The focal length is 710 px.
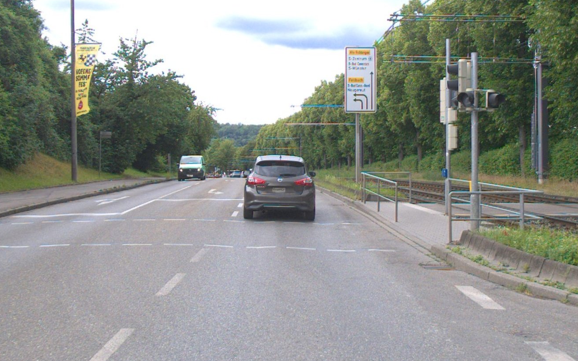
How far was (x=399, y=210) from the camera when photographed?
19.4 meters

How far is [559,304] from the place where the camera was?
7.99 metres

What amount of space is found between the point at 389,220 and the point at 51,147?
28481 mm

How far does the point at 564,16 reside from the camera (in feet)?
95.1

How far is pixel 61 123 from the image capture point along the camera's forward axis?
43.6 meters

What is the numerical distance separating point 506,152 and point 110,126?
2683 cm

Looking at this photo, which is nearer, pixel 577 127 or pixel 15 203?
pixel 15 203

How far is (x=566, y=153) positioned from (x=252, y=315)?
95.1 feet

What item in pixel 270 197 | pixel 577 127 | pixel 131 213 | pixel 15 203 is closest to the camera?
pixel 270 197

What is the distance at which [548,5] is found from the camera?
3080 centimetres

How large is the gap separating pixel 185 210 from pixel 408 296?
1180 cm

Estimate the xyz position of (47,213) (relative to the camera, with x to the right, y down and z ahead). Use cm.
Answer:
(-659, 86, 1968)

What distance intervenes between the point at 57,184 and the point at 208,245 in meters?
22.0

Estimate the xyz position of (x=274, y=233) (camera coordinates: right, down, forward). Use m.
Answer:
(-0.30, 1.02, 14.58)

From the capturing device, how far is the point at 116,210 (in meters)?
19.9

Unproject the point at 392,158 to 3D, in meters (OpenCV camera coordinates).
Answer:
(11.44, -2.33, 78.94)

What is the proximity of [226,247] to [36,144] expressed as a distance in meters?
25.1

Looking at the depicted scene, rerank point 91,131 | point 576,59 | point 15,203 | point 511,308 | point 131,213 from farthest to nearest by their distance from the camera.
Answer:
point 91,131 > point 576,59 > point 15,203 > point 131,213 > point 511,308

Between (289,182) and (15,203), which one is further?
(15,203)

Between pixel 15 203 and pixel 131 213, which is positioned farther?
pixel 15 203

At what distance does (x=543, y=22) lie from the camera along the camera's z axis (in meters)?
29.6

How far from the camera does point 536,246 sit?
994 centimetres

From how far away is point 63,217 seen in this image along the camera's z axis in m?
17.7
